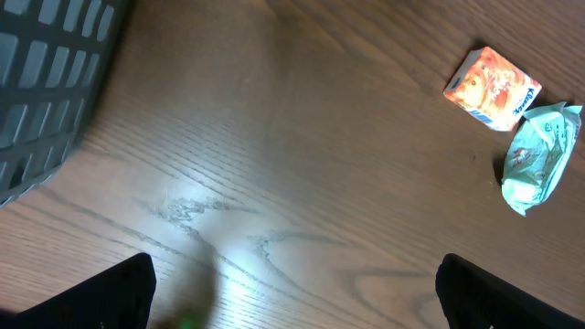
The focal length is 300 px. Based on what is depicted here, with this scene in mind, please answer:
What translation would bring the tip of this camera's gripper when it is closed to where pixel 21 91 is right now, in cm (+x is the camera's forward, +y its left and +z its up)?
(5.6, 14.0, 7.2)

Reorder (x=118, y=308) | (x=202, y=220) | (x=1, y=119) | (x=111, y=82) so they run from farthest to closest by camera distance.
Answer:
(x=202, y=220) > (x=111, y=82) > (x=1, y=119) > (x=118, y=308)

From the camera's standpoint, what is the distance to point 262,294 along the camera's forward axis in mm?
333

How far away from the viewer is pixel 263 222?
314 mm

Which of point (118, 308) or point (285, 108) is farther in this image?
point (285, 108)

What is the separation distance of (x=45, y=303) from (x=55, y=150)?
20.8 cm

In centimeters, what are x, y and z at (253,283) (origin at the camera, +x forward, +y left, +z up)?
(32.8, 4.6, -13.2)

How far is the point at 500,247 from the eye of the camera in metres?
0.36

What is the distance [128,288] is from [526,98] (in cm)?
35.0

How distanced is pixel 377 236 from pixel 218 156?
195mm

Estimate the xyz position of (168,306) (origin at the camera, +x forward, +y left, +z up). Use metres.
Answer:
(0.322, 0.138, -0.155)

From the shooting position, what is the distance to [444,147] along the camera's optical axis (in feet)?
1.05

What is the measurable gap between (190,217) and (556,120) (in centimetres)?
38.5

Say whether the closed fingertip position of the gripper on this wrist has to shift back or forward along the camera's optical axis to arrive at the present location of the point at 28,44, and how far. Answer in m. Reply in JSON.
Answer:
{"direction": "forward", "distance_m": 0.047}

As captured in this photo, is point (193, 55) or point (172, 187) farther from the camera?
point (172, 187)

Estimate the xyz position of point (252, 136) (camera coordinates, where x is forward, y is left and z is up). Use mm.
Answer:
(292, 41, 28)

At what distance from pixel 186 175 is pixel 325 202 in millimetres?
145

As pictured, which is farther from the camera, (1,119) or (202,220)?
(202,220)

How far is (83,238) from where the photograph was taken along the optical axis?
294mm

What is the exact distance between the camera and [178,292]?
0.32m

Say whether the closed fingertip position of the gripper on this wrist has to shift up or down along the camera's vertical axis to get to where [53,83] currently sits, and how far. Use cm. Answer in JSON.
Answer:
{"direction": "up", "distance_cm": 8.3}

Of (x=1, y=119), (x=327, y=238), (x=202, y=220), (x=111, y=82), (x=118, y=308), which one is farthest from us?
(x=327, y=238)

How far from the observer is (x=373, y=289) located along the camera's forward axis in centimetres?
34.9

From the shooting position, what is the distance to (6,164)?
165 millimetres

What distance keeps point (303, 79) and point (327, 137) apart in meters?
0.06

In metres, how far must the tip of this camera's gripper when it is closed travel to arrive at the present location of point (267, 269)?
0.25

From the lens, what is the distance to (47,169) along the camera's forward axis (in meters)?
0.22
